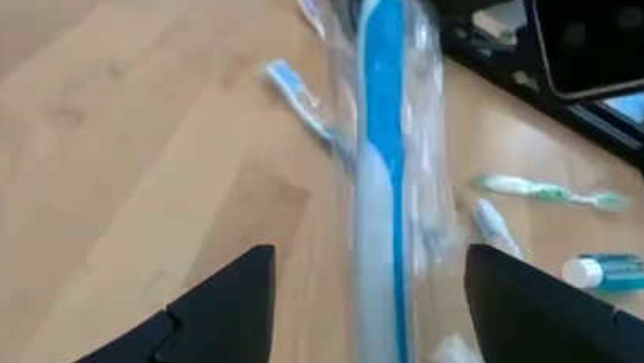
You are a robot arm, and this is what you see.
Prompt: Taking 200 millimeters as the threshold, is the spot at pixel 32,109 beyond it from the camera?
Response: Yes

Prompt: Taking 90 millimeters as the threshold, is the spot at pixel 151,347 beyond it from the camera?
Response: No

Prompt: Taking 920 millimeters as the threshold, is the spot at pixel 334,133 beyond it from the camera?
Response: No

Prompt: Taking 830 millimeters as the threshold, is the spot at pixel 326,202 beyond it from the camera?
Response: No

